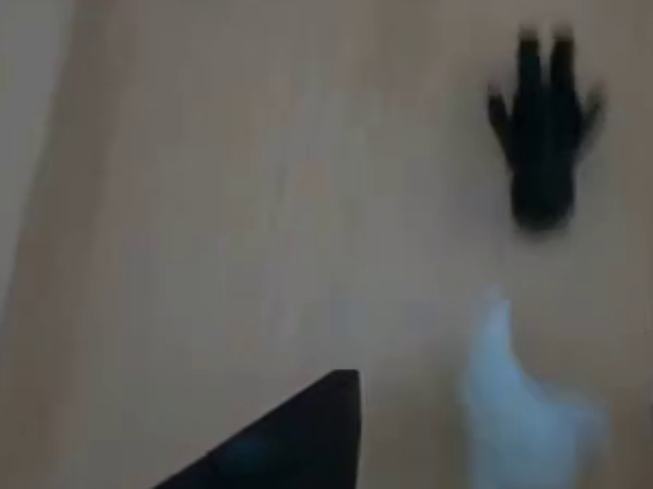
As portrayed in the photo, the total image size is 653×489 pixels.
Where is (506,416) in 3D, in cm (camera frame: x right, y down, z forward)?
(3.1, 3.0, 12.0)

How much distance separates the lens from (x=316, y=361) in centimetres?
12.9

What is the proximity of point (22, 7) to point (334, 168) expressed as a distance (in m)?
0.073

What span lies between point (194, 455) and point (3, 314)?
0.046 metres

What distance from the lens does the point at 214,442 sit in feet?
0.426

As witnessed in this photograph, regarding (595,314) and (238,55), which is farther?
(238,55)

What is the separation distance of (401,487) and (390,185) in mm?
55

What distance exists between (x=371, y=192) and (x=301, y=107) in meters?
0.022

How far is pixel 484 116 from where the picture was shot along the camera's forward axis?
133mm

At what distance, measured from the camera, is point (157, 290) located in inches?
5.43

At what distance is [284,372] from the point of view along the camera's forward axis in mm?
130

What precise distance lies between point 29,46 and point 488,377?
0.112m

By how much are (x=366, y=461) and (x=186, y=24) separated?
3.63 inches

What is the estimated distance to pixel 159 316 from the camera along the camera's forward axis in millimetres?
137

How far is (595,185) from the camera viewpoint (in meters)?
0.126

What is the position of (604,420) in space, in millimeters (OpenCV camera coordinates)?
(48, 31, 117)

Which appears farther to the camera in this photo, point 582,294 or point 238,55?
point 238,55

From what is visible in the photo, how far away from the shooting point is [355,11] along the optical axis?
0.469ft

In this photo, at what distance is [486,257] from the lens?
127 mm

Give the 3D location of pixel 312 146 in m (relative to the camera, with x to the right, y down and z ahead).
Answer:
(-0.002, -0.019, 0.138)
